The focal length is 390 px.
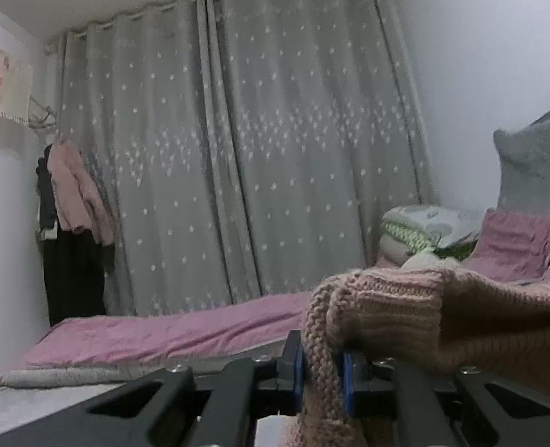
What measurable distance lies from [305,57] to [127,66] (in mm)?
1308

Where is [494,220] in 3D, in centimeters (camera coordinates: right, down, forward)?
(91.9, -2.4, 145.2)

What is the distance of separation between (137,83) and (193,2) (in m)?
0.754

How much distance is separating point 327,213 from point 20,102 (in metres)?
2.197

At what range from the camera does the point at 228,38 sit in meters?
2.563

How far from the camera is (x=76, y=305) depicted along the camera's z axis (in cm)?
225.1

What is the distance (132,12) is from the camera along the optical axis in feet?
8.599

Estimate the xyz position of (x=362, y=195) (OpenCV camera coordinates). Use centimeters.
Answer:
(57.6, -18.8, 253.5)

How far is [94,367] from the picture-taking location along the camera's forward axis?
103.0cm

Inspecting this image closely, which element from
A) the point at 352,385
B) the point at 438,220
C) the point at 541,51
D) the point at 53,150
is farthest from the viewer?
the point at 53,150

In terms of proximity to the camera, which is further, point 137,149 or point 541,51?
point 137,149

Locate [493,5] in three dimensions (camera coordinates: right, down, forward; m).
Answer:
(0.995, -1.075, 1.424)

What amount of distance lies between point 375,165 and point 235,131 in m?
0.969

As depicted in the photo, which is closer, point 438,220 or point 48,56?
point 438,220

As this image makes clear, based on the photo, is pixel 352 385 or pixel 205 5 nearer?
pixel 352 385

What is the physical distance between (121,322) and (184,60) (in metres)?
1.910

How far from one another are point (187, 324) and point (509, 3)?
1888mm

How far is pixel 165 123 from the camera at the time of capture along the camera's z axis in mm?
2542

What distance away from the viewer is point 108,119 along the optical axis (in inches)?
101.54

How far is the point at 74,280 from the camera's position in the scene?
226.8 centimetres

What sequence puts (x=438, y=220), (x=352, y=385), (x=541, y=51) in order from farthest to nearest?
1. (x=438, y=220)
2. (x=541, y=51)
3. (x=352, y=385)

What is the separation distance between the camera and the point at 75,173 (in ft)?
7.842

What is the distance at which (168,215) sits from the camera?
2498 millimetres
